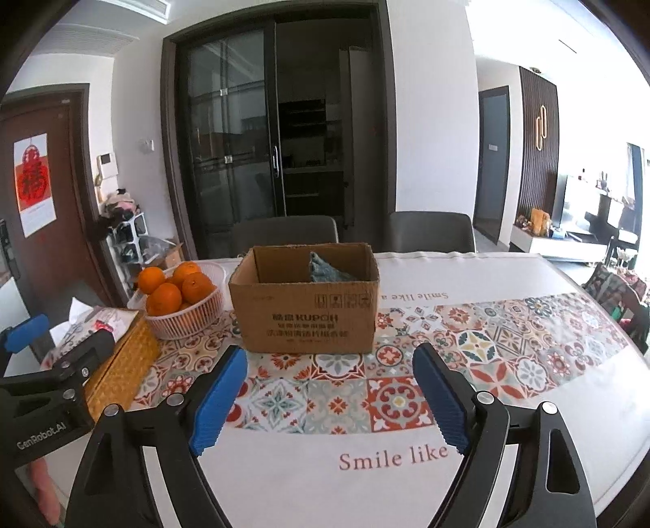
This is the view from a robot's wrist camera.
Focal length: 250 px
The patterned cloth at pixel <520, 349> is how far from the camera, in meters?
0.385 meters

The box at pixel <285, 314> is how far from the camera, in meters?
0.383 meters

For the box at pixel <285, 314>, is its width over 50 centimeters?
no

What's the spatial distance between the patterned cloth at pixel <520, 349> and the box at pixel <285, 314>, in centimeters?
46.4 centimeters

